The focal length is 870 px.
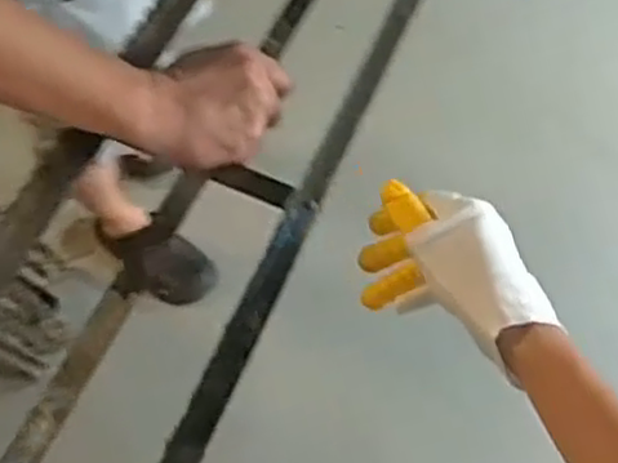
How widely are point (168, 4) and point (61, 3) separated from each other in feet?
1.094

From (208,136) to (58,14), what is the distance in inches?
17.90

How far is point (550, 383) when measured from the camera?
0.462m

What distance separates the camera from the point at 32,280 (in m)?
1.524

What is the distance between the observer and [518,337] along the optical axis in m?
0.467

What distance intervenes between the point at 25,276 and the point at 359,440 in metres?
0.644

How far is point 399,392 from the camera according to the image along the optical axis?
1.568 m

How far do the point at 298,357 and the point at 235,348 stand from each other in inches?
39.70

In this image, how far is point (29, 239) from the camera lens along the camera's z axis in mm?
589

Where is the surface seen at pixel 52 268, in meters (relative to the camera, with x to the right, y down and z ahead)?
(-0.479, 0.069, 1.667)

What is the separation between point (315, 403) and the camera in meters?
1.529

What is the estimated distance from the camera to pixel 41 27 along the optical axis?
536mm

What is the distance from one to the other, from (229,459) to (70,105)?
3.286ft

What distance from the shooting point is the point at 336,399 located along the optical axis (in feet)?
5.070

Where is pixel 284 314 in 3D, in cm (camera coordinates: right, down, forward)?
(-4.1, 14.4, 153.7)

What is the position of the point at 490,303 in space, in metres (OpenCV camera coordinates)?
(0.102, 0.040, 0.480)

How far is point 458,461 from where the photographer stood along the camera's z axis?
5.111 ft
